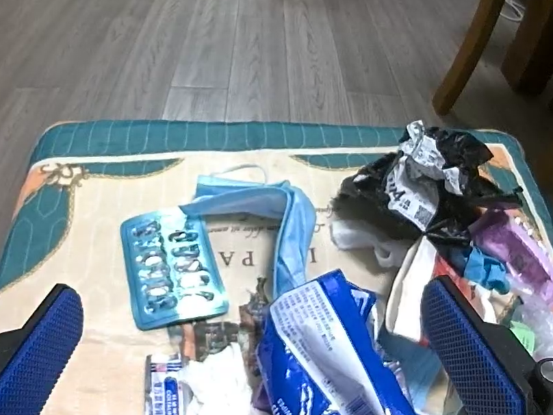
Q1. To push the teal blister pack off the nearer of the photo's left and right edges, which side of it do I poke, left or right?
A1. right

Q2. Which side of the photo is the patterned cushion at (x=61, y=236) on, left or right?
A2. left

